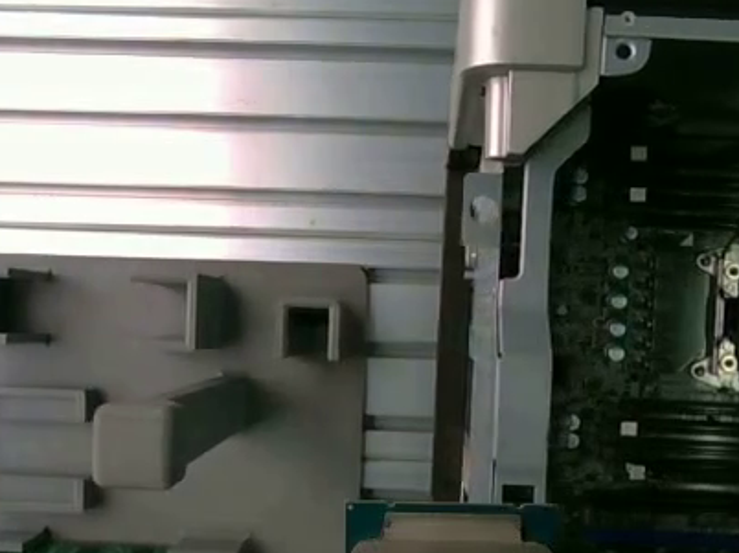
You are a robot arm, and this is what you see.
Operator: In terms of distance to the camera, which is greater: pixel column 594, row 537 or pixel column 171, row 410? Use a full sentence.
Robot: Between pixel column 594, row 537 and pixel column 171, row 410, the object deeper in the scene is pixel column 594, row 537.
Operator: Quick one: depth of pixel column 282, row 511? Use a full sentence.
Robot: From where the picture was taken, pixel column 282, row 511 is about 38.6 cm away.
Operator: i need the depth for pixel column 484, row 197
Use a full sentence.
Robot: The z-distance from the camera to pixel column 484, row 197 is 23.8 cm.
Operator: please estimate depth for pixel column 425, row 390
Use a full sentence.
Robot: In this image, the depth of pixel column 425, row 390 is roughly 39.0 cm.
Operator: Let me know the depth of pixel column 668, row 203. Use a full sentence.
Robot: The range from the camera to pixel column 668, row 203 is 36.2 cm.
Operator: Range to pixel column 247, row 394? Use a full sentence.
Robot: The camera sees pixel column 247, row 394 at a depth of 39.1 cm.
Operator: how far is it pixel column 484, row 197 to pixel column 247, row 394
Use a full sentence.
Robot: The real-world distance between pixel column 484, row 197 and pixel column 247, row 394 is approximately 20.4 cm.
